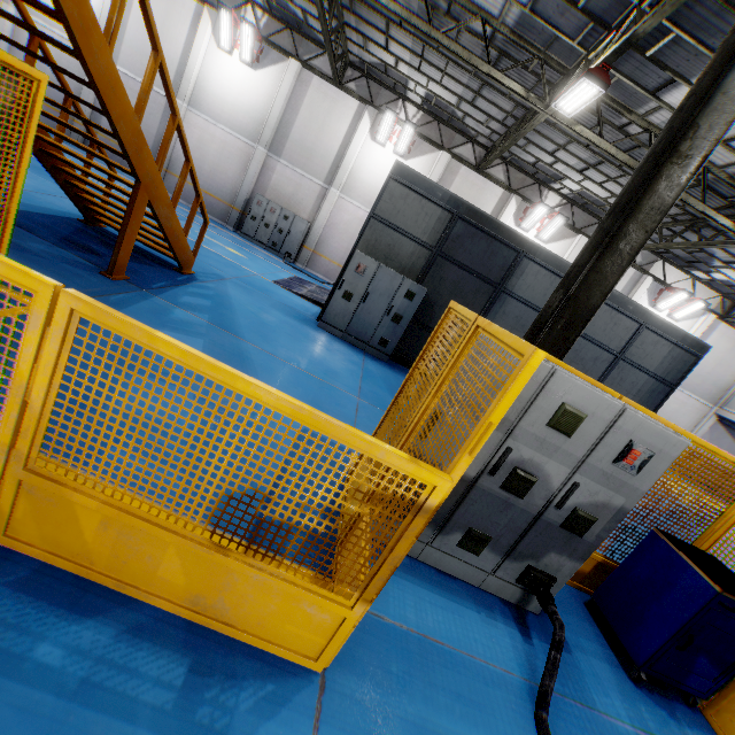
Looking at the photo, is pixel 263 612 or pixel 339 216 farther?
pixel 339 216

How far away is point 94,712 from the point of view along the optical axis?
63.2 inches

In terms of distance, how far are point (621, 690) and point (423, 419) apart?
3212 mm

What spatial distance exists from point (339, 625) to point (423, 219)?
30.2ft

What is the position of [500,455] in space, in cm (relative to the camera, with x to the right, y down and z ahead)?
(114, 75, 315)

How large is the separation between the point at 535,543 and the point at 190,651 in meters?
2.89

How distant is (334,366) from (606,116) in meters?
11.6

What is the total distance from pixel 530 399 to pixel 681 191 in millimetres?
3161

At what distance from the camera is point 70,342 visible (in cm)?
168

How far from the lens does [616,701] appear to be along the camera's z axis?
125 inches

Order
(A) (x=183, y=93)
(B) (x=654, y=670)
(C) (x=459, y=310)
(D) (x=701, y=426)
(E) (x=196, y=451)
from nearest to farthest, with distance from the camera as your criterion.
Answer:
(E) (x=196, y=451) < (C) (x=459, y=310) < (B) (x=654, y=670) < (A) (x=183, y=93) < (D) (x=701, y=426)

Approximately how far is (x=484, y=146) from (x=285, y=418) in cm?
1815

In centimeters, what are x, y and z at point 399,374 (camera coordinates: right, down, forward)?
(81, 19, 941)

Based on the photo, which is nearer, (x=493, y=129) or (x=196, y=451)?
(x=196, y=451)

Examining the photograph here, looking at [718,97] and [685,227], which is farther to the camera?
[685,227]

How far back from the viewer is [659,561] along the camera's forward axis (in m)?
3.73

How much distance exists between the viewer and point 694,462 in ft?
13.1

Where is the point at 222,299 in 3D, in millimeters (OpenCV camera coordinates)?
(-3057, -1438, 7734)

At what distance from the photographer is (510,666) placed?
294 centimetres

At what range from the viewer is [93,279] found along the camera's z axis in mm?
5480

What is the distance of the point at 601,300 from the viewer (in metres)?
4.34

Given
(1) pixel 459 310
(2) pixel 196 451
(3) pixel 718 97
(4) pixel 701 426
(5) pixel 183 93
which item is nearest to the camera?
(2) pixel 196 451

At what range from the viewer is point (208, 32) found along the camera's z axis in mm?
16250
